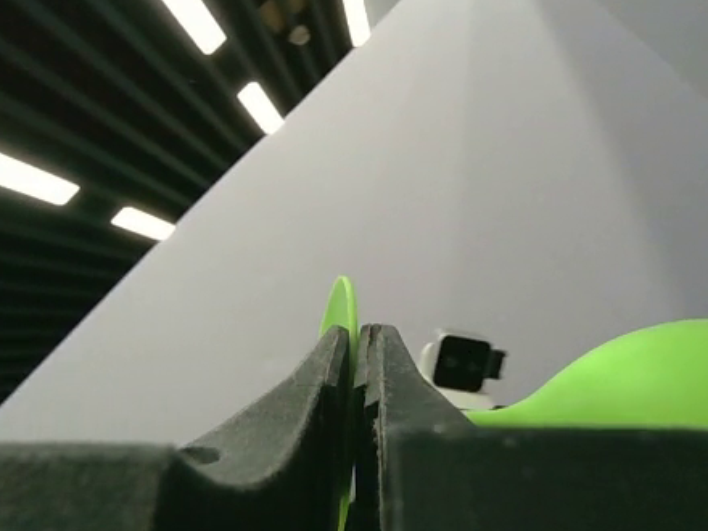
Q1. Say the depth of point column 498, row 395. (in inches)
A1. ~31.8 inches.

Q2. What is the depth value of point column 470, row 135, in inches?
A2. ~33.3 inches.

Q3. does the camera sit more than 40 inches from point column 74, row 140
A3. Yes.

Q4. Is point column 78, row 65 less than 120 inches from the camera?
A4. Yes.

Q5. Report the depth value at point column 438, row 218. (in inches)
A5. ~33.1 inches.

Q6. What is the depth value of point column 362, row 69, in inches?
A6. ~34.5 inches.

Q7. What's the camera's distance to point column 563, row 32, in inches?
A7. ~33.1 inches.

